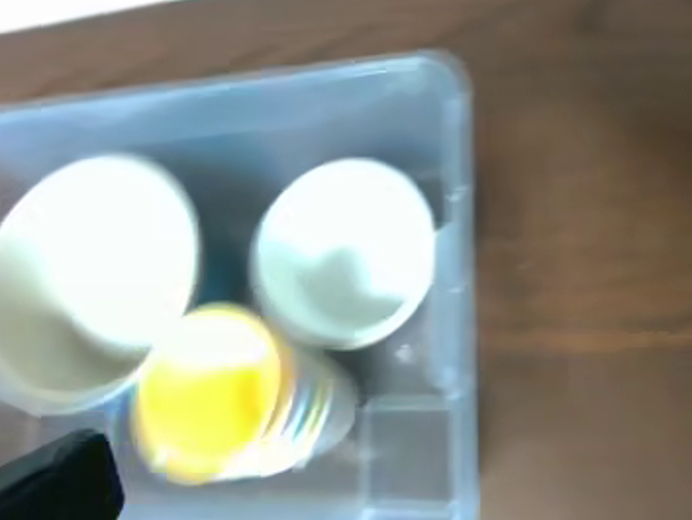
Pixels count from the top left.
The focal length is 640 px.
Q: Identify whether the end effector should move up or down in the wrist image to point at the container at (367, 517). Tell me briefly.
A: That's a move down.
Q: What's the horizontal offset of the container at (367, 517) from the tool tip in this view? Tell me briefly.
A: My estimate is 1.2 in to the left.
Q: To center the gripper on the white cup at (342, 263), go left or right? Tell me briefly.
A: Looks like left.
Q: The container at (367, 517) — how far ahead of the fingertips along the approach axis? Tell me briefly.
A: Something like 9.7 in.
Q: Work out how far the white cup at (342, 263) is from the camera's viewpoint. Tell me briefly.
A: I'd say 17.9 in.
